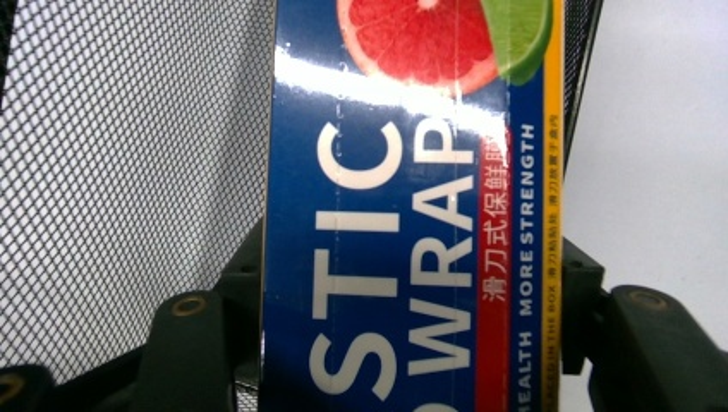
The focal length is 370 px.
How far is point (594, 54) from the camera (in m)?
0.18
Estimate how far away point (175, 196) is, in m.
0.22
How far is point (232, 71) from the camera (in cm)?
21.5
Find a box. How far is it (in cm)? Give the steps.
Location: (412, 290)
Opposite edges: (266, 203), (558, 207)
Apparent span = √((558 − 266)² + (207 − 203)²) = 292 px
Actual span ≈ 5.1 cm
Distance = focal length × actual span / apparent span = 370 × 5.1 / 292 = 6.5 cm
